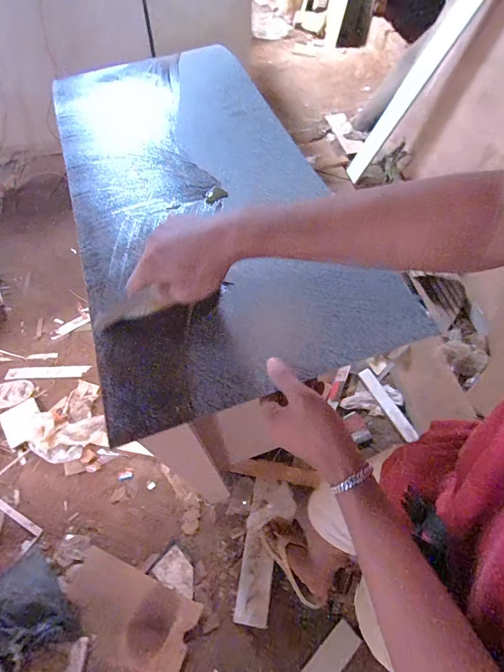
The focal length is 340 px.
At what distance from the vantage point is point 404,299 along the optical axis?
454 millimetres

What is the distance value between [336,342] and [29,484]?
4.694 ft

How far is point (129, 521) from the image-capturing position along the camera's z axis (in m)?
1.254

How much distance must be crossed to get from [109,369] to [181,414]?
107 millimetres

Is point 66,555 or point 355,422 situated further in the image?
point 355,422

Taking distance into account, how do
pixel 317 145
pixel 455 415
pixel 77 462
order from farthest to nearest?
pixel 317 145 → pixel 455 415 → pixel 77 462

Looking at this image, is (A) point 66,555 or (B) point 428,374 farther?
(B) point 428,374

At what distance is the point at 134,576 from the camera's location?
117.1 centimetres

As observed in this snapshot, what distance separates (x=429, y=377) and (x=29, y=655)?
170.3 centimetres

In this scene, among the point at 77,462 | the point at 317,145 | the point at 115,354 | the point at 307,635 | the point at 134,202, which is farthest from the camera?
the point at 317,145

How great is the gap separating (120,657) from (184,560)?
0.307 meters

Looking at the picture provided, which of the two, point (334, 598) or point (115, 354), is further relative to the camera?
point (334, 598)

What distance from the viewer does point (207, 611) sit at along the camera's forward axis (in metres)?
1.141

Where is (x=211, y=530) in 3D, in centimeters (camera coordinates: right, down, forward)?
(-14.9, 70.1, 124.6)

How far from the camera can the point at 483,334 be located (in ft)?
5.072

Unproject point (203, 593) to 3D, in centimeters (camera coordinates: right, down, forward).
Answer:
(-16.5, 86.1, 116.0)

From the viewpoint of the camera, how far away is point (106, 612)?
3.630 feet

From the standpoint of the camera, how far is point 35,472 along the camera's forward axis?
1336mm

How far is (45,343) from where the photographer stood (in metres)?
1.668

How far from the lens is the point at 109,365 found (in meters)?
0.411

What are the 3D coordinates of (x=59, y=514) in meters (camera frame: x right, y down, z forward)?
(-0.713, 0.655, 1.251)

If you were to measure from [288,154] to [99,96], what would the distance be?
18.91 inches

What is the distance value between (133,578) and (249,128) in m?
1.387
